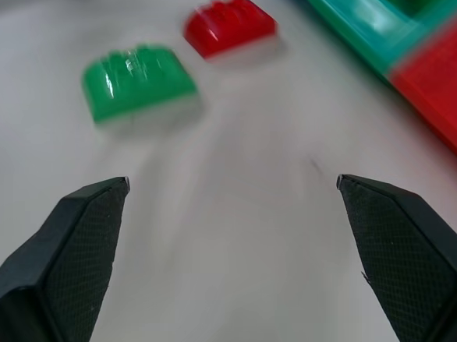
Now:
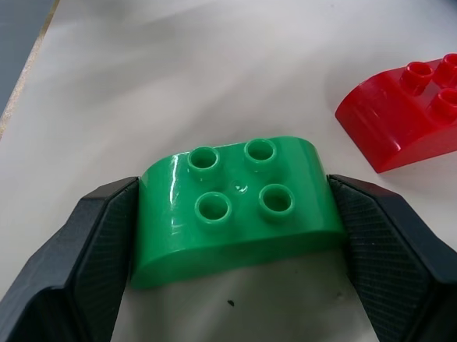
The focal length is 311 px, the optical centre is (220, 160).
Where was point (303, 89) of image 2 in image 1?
[161, 31]
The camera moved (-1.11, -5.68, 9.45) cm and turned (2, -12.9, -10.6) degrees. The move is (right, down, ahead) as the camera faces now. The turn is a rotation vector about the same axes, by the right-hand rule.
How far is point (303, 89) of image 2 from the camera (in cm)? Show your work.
Match in image 1: (161, 31)
Lens distortion: small
Corrected for the turn = (161, 31) rotated by (-2, 12.9, 10.6) degrees = (255, 43)
Parallax in x = 255 - 303 = -48 px
Pixels from centre = 255 - 220 = 35 px
Depth = (focal length * move right - pixels from centre * move ahead) / parallax = (311 * (-1.11) - 35 * 9.45) / (-48) = (-345.21 - 330.75) / (-48) = -675.96 / (-48) = 14.1 cm
